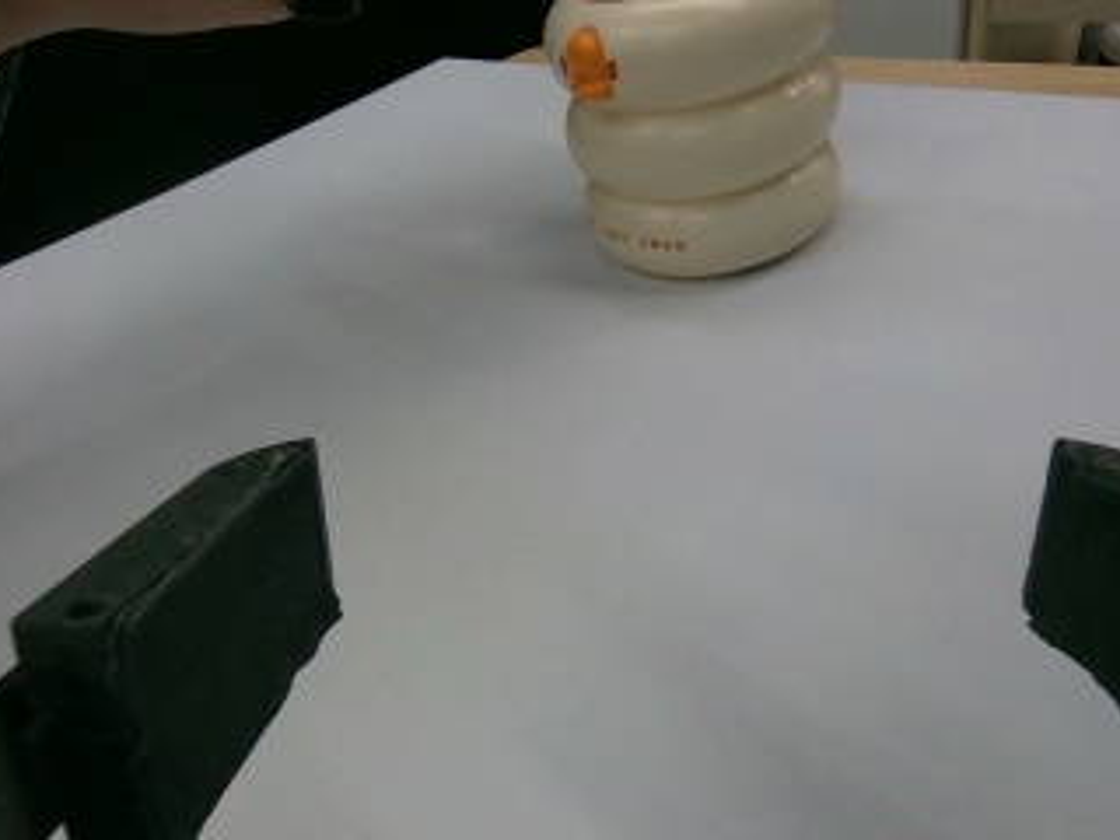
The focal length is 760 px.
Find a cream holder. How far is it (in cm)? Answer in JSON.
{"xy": [698, 78], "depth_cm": 23.9}
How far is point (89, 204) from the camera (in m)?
0.710
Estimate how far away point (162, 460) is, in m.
0.273
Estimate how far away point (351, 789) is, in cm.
16.5
